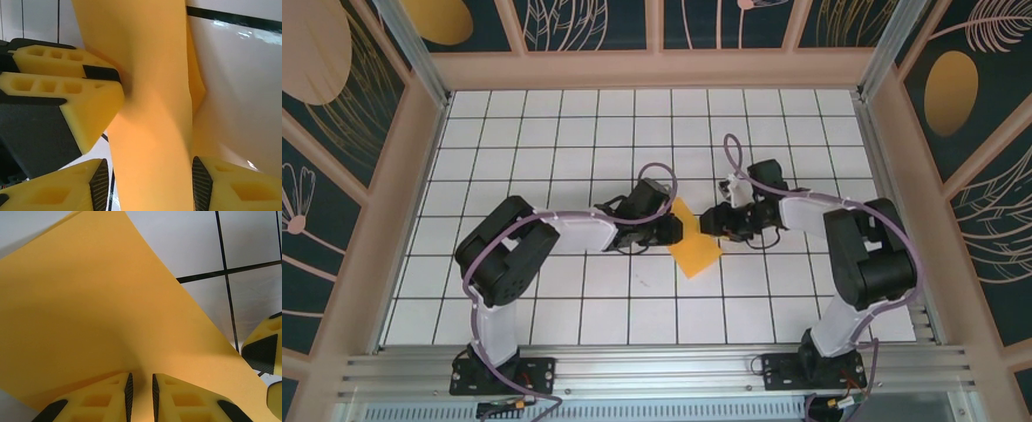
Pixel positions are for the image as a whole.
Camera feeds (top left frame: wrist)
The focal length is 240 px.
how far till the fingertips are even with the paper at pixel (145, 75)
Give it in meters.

0.053

